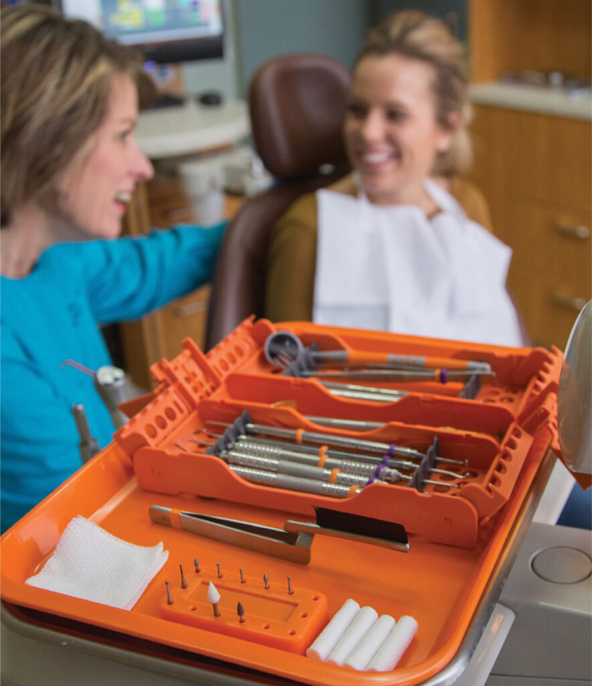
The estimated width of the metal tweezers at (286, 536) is 21 millimeters.
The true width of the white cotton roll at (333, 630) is 9 millimeters.
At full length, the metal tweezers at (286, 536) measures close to 142 millimeters.
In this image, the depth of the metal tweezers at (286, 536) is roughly 681 millimeters.
